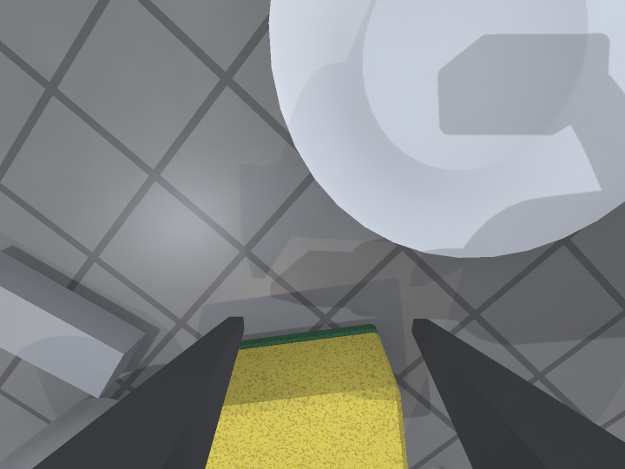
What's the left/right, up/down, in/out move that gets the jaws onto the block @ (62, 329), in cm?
11.5 cm to the left, 0.8 cm down and 0.9 cm forward.
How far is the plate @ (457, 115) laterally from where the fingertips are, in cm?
5.0 cm to the right or so.
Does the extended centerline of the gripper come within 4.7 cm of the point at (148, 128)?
no
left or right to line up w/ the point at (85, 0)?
Left!
